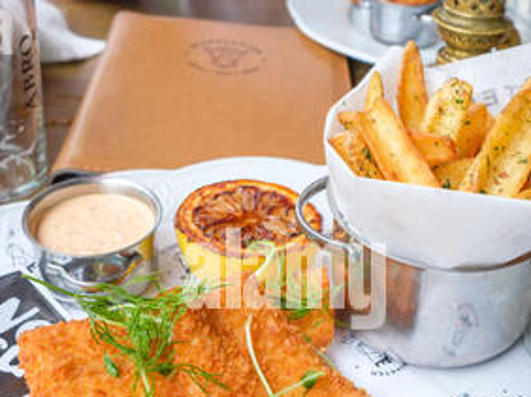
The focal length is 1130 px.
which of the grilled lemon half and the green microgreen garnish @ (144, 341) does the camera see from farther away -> grilled lemon half
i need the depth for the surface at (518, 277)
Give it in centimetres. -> 51.0
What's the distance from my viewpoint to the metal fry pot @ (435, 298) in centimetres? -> 50.9
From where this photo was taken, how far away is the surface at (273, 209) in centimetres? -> 59.3
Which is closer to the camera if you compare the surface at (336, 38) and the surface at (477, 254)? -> surface at (477, 254)
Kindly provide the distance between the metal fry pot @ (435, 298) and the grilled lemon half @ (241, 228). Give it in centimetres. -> 12.3
